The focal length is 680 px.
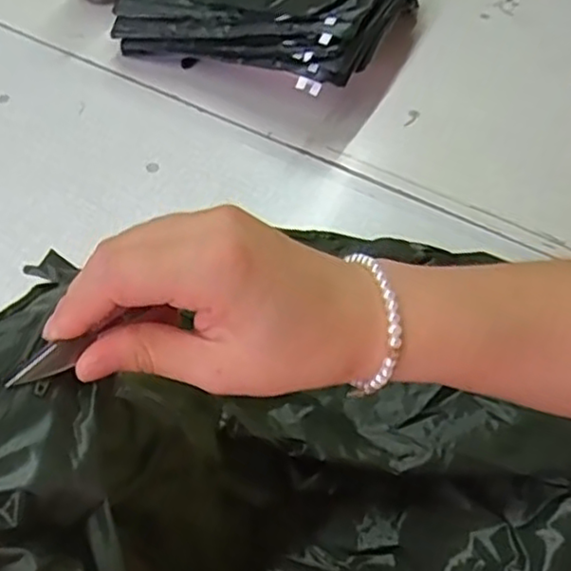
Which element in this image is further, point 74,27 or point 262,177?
point 74,27

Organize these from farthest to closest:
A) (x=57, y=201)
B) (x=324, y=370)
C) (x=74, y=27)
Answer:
(x=74, y=27) > (x=57, y=201) > (x=324, y=370)

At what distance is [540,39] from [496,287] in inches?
29.89

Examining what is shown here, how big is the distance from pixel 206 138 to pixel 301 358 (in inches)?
23.11

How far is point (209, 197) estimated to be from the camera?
0.732 m

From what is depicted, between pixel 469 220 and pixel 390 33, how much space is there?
262 millimetres

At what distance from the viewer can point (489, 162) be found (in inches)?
30.65

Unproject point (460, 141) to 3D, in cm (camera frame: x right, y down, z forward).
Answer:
(19.7, -16.2, 79.8)

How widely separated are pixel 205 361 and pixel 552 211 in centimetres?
59.5

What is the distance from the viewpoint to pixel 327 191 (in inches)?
29.85

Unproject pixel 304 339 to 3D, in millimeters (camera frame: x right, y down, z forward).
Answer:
(7, 20, 248)

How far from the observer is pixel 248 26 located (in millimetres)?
786

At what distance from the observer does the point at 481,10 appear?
3.146 feet

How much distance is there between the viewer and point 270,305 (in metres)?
0.239

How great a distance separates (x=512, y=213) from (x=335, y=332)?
0.544 m

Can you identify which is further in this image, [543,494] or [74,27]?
[74,27]

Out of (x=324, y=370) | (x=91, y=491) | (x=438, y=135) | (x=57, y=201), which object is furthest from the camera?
(x=438, y=135)

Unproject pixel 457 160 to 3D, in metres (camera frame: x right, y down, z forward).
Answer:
(0.190, -0.138, 0.780)

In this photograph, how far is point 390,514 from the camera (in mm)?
546

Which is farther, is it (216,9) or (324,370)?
(216,9)

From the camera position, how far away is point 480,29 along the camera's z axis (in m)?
0.944

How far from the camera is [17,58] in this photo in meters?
0.868

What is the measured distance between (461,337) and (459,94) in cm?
64.7
